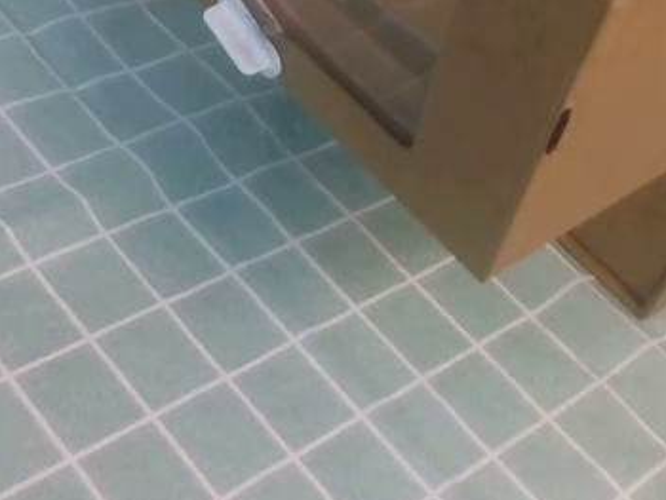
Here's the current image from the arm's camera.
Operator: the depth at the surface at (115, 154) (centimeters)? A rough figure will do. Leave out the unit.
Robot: 59
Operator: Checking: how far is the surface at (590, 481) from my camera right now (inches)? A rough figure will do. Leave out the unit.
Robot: 20
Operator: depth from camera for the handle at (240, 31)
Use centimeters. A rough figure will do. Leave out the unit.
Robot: 41
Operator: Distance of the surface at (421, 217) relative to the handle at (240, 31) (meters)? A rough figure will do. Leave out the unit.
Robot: 0.10
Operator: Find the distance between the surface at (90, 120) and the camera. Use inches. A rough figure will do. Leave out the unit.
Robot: 24
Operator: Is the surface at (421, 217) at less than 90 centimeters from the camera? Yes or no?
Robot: Yes.
